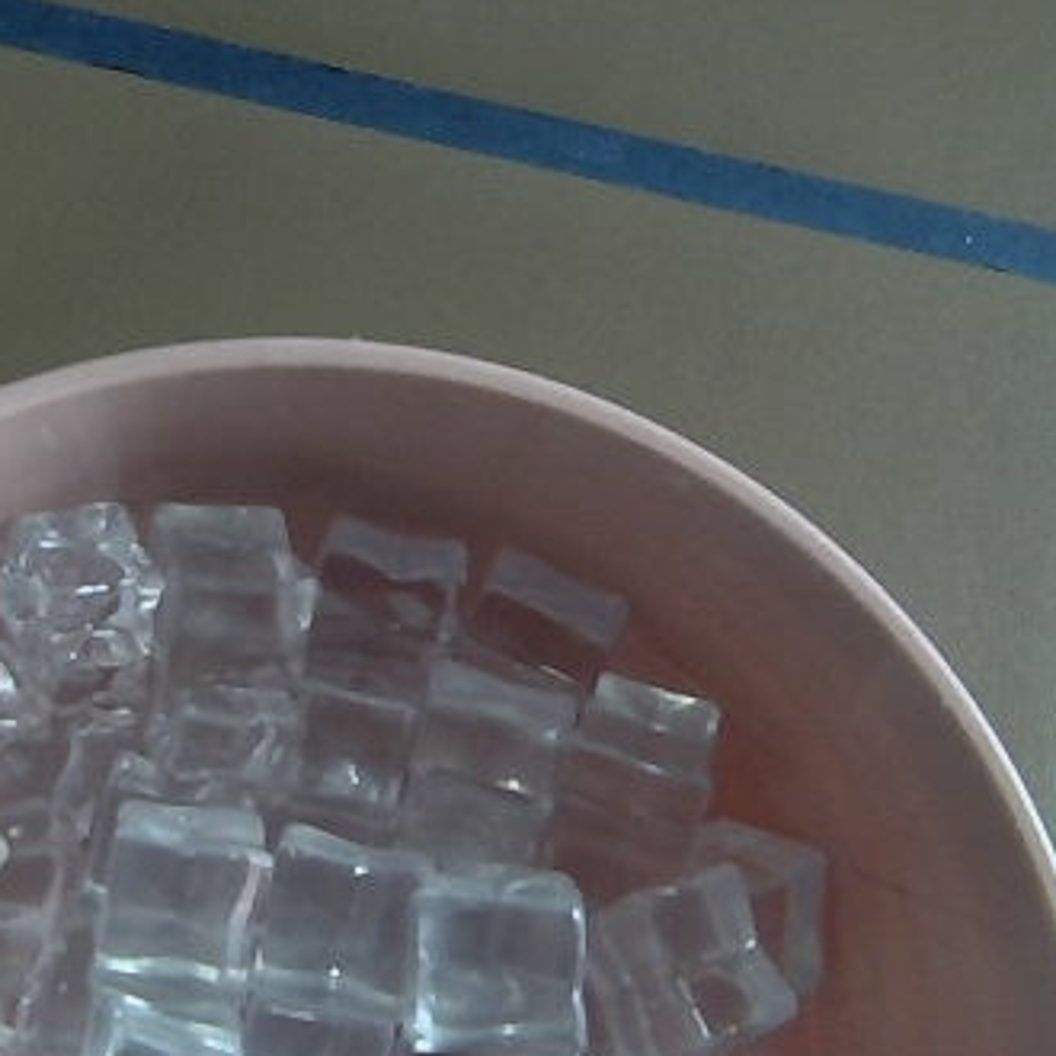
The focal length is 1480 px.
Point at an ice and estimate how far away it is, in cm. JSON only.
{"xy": [491, 939], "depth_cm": 21.9}
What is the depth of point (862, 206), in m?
0.283
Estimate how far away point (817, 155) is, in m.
0.283
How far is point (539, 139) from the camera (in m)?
0.281
